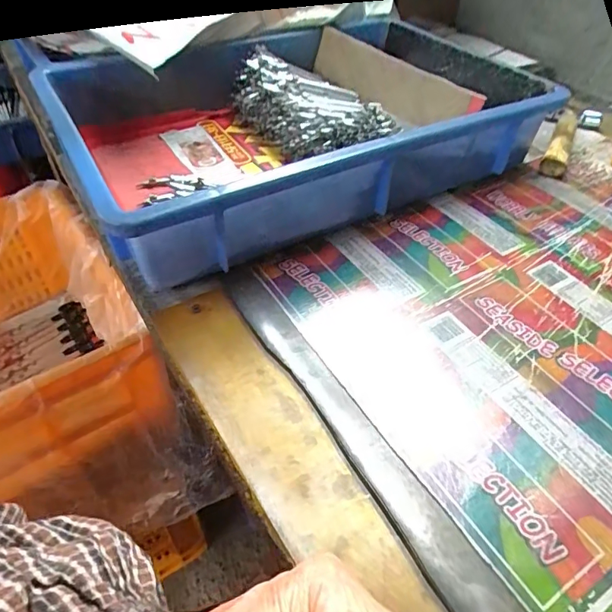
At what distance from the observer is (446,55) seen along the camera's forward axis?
1.672ft

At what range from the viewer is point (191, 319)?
334mm

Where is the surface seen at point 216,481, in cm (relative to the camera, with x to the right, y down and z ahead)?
(-11.4, 22.4, 59.6)

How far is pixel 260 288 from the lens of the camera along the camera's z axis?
1.145 feet

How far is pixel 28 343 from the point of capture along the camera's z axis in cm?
72.4

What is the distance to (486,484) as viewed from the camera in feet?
0.821

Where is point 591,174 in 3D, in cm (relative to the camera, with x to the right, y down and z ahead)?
(29.0, -13.4, 47.6)

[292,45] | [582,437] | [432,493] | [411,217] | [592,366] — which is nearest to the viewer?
[432,493]

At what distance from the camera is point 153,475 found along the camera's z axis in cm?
58.8

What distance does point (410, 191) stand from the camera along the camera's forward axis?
410 millimetres

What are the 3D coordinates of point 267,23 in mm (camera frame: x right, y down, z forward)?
(-43, -318, 529)

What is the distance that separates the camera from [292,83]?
18.42 inches

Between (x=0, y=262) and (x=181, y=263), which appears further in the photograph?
(x=0, y=262)

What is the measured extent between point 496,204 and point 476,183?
1.28 inches

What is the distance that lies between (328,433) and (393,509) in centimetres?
5.4

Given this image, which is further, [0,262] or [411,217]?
[0,262]

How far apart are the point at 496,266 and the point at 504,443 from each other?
158 mm

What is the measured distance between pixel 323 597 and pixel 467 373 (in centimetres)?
19.2

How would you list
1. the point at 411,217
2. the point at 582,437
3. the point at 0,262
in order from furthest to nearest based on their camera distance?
the point at 0,262, the point at 411,217, the point at 582,437

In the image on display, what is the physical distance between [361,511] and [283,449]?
0.053 meters

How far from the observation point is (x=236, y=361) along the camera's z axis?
0.991 feet

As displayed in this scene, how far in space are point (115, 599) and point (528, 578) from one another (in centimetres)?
18.0

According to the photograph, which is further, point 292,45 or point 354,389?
point 292,45
